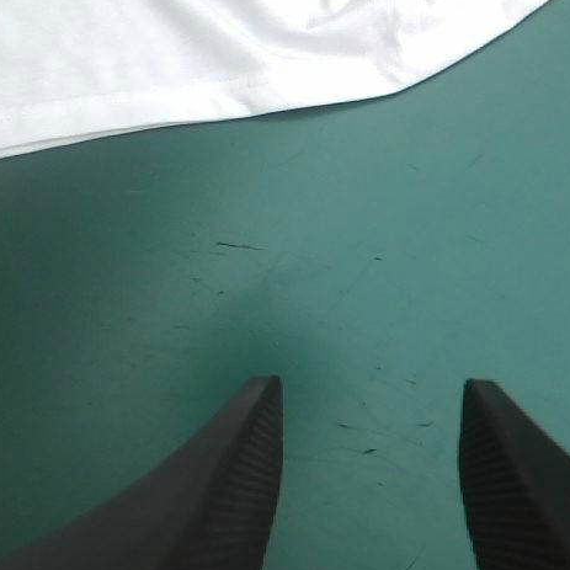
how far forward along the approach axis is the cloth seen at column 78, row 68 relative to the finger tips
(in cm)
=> Approximately 21.5 cm.
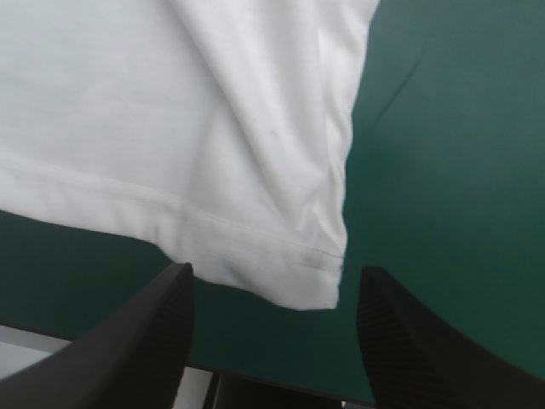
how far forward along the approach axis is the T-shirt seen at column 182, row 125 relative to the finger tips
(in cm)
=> Approximately 4.4 cm.
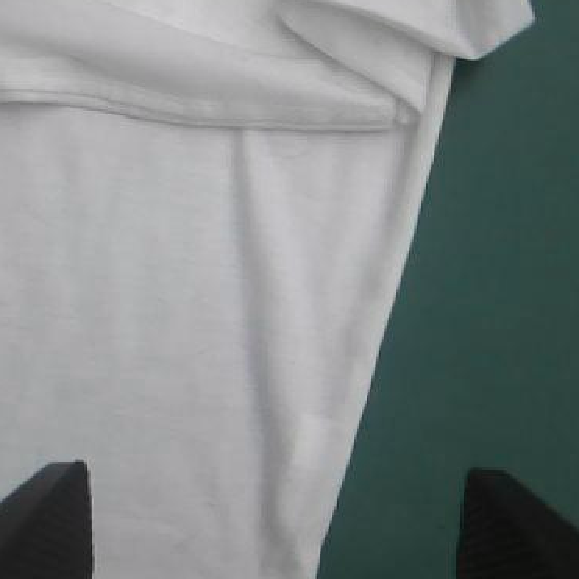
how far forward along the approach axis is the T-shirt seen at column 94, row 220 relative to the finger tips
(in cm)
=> Approximately 17.5 cm.
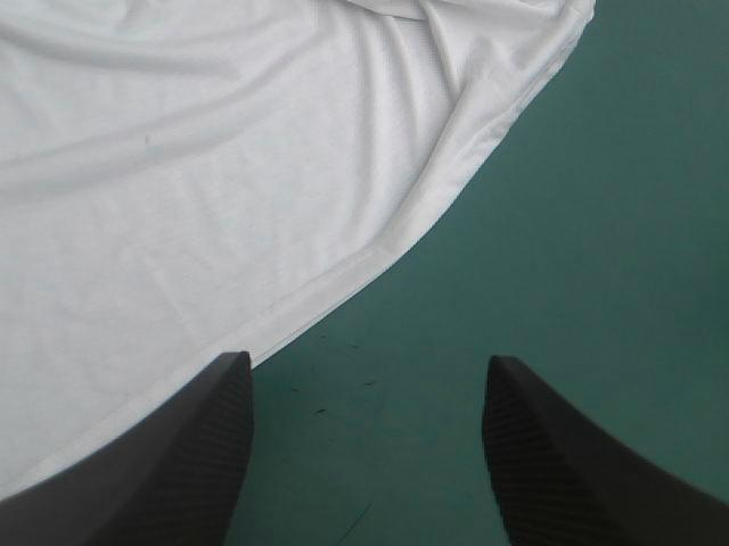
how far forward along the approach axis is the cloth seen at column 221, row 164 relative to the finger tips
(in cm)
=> Approximately 22.8 cm.
